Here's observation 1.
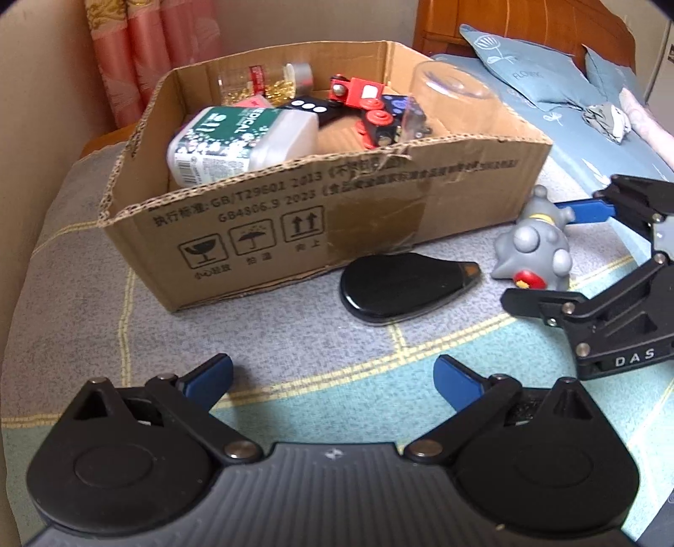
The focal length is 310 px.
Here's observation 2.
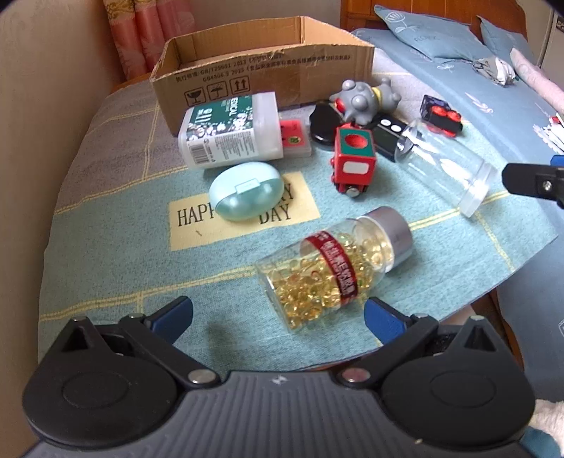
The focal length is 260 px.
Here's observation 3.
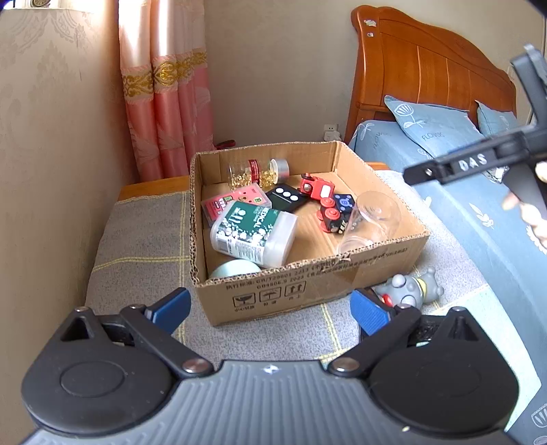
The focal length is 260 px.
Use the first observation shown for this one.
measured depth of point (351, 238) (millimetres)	163
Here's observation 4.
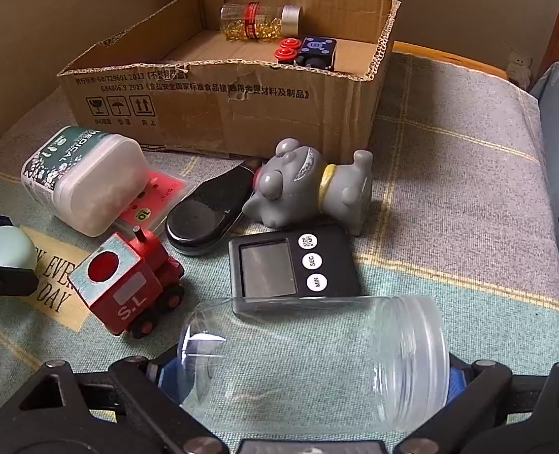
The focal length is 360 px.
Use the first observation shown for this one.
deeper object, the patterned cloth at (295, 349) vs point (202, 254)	patterned cloth at (295, 349)
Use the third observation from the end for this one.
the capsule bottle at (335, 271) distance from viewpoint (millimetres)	130
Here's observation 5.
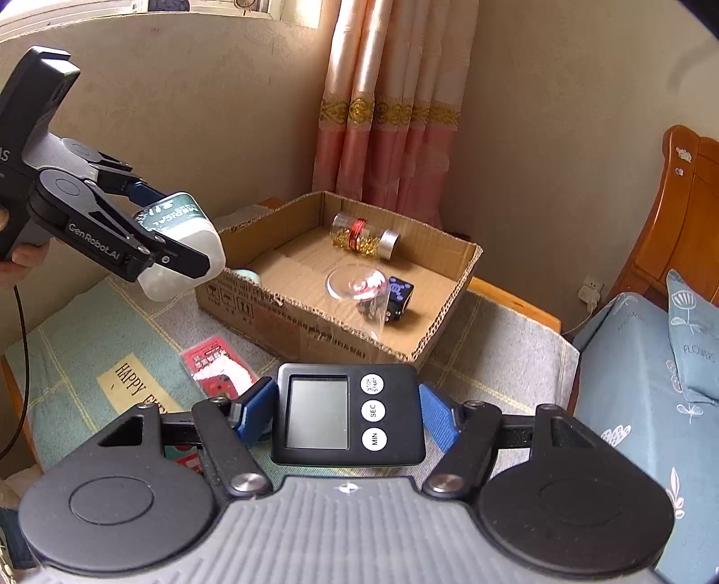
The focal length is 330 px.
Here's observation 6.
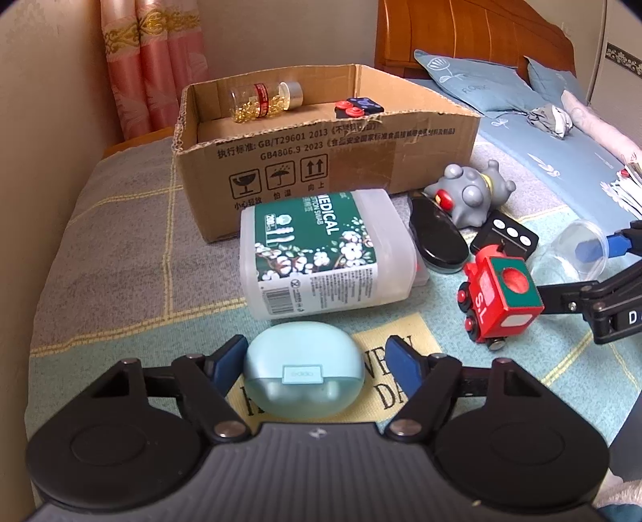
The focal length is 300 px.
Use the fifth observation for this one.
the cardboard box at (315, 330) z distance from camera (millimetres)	271
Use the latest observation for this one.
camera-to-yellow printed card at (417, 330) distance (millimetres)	168
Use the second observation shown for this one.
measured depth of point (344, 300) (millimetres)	136
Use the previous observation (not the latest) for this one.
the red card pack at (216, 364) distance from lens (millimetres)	297
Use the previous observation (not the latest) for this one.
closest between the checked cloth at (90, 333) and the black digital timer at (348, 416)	black digital timer
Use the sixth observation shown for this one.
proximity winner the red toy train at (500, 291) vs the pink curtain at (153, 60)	red toy train
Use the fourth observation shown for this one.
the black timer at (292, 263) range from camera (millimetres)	201
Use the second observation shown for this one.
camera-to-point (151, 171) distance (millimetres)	242
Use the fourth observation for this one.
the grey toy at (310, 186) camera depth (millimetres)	205
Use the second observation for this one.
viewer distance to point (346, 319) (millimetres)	157
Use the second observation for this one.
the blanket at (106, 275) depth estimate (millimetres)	180
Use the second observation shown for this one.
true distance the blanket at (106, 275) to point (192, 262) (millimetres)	79
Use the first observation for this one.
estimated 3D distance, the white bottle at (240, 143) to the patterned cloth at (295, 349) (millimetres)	117
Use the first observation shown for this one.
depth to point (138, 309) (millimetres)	164
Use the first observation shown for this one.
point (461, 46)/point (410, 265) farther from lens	point (461, 46)
